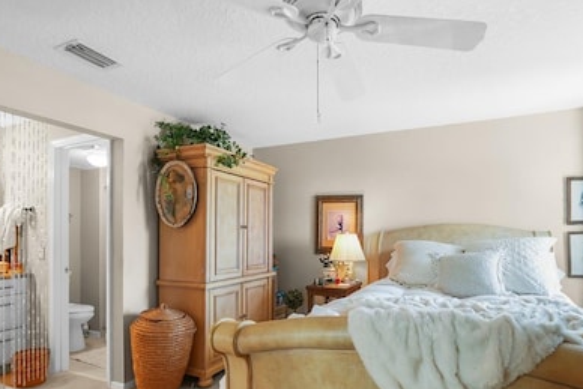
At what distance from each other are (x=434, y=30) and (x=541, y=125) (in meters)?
2.59

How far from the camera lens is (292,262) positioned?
438 centimetres

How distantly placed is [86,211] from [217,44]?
12.6 feet

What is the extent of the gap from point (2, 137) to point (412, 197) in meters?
3.82

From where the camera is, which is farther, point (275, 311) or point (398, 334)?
point (275, 311)

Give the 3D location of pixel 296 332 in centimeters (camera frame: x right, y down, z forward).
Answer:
(2, 50, 127)

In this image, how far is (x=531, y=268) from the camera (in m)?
2.73

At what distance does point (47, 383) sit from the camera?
3103mm

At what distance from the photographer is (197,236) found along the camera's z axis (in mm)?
3128

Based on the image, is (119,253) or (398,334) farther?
(119,253)

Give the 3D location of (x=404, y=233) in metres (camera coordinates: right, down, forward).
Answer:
(1.20, 0.43, 3.77)

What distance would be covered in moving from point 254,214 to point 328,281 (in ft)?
3.42

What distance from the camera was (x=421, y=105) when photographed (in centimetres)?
329

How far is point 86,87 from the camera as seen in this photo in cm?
288

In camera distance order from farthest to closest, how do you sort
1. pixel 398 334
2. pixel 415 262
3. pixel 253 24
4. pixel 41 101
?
pixel 415 262, pixel 41 101, pixel 253 24, pixel 398 334

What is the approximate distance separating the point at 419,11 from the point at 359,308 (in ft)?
5.04

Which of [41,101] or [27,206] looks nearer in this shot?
[41,101]

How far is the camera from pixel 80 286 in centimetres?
504

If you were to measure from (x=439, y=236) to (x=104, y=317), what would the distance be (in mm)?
4270

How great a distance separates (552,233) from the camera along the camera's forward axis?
10.9 ft

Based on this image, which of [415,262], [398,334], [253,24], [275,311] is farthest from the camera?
[275,311]

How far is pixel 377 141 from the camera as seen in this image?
4.09m

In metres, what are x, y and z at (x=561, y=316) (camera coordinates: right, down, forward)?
(0.90, 0.41, 1.13)
